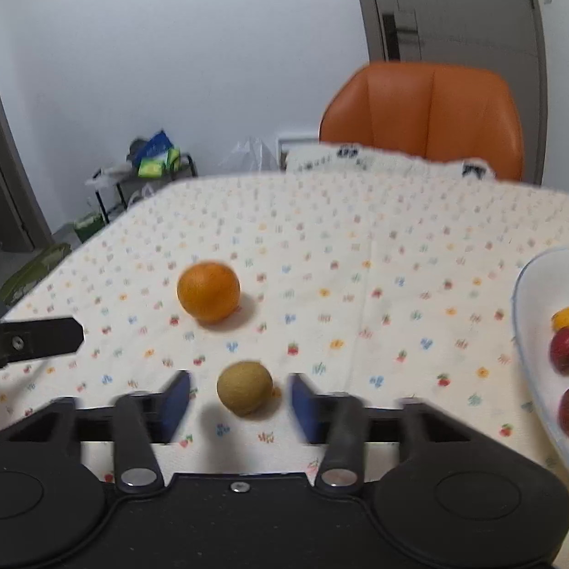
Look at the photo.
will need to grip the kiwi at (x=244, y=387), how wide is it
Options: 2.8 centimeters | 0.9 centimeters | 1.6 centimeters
2.8 centimeters
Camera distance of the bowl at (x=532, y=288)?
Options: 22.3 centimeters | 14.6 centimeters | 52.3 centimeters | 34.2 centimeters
14.6 centimeters
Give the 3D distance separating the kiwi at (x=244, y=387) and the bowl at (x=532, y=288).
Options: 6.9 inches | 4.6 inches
6.9 inches
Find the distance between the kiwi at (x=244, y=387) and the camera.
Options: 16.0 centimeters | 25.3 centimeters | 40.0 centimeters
16.0 centimeters
